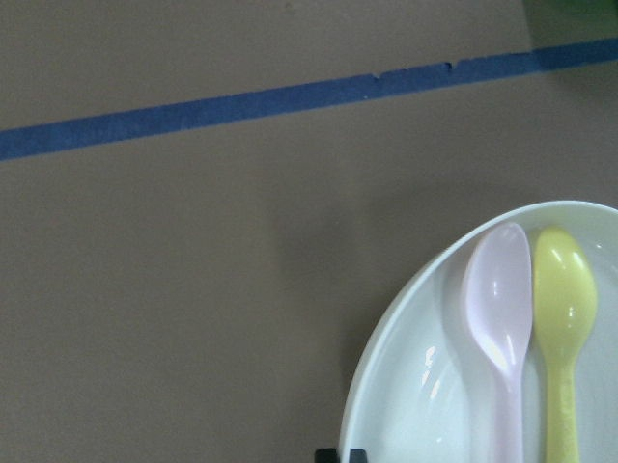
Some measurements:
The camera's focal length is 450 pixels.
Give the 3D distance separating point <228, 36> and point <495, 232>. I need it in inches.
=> Approximately 4.8 inches.
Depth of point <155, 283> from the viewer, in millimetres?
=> Approximately 165 millimetres.
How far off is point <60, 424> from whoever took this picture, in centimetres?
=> Approximately 16.2 centimetres.
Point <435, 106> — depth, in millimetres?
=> Approximately 180 millimetres.
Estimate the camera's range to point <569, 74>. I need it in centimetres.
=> Approximately 19.0 centimetres.
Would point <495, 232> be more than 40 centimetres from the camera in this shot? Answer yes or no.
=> No.
